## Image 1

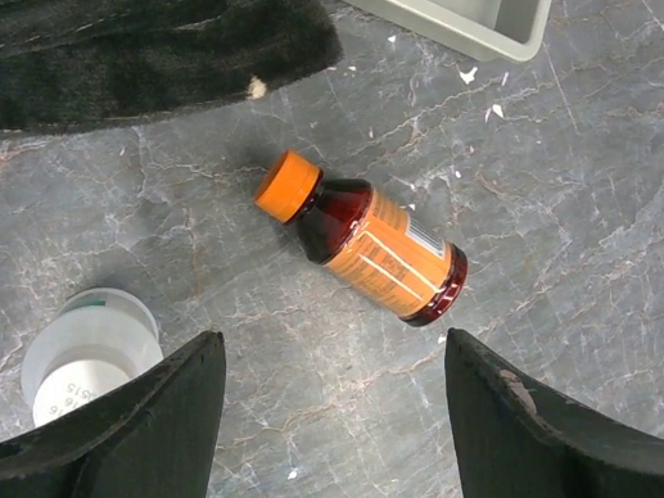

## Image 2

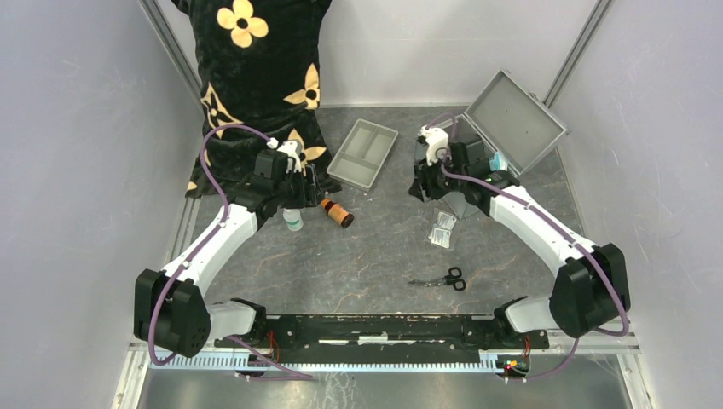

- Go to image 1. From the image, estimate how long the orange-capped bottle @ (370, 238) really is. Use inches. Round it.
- close to 4 inches
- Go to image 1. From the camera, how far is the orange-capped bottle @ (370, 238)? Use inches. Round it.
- 9 inches.
